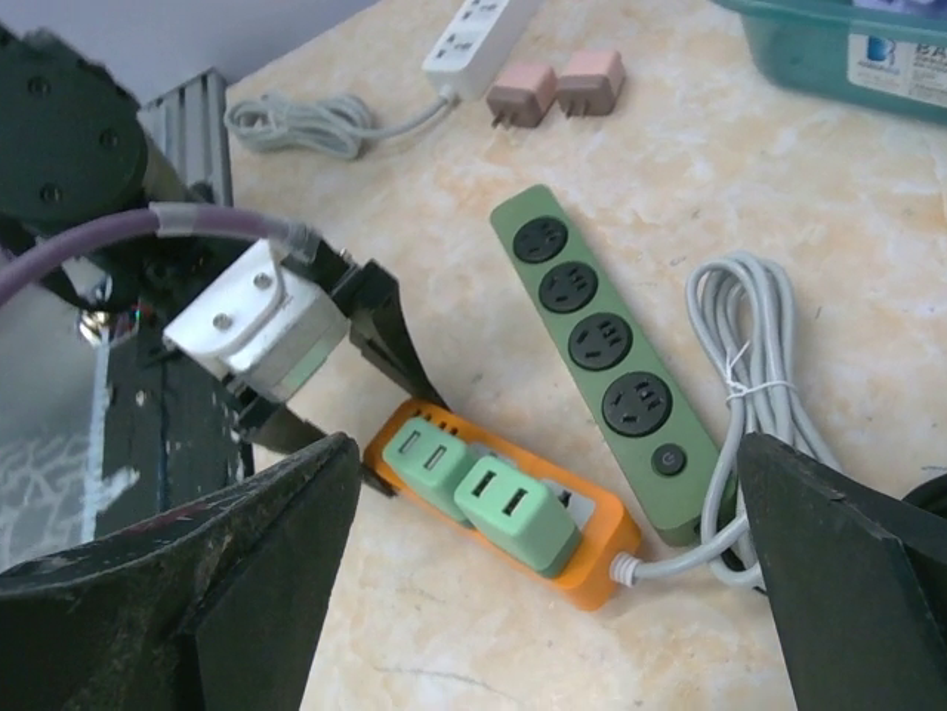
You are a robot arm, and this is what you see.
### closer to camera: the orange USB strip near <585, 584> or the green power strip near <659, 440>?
The orange USB strip near <585, 584> and the green power strip near <659, 440> differ in depth, and the closer of them is the orange USB strip.

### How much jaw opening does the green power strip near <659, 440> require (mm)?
From the image, the width of the green power strip near <659, 440> is estimated at 45 mm.

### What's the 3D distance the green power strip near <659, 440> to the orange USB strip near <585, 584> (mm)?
The orange USB strip near <585, 584> lies at a distance from the green power strip near <659, 440> of about 80 mm.

